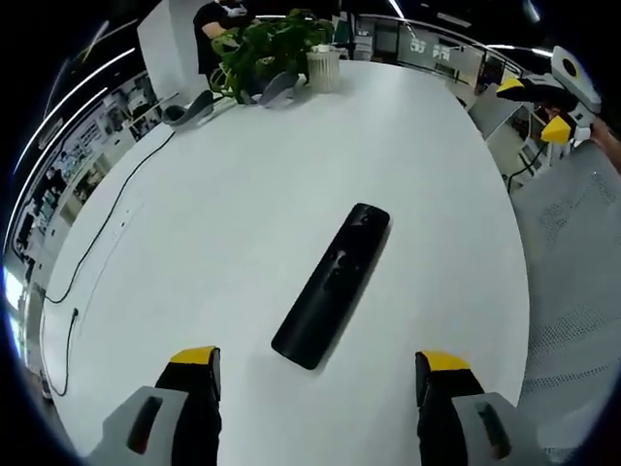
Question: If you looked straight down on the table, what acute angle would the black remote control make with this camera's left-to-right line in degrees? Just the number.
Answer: 59

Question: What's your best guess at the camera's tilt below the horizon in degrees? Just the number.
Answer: 54

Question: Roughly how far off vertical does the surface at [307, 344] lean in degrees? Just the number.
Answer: 80

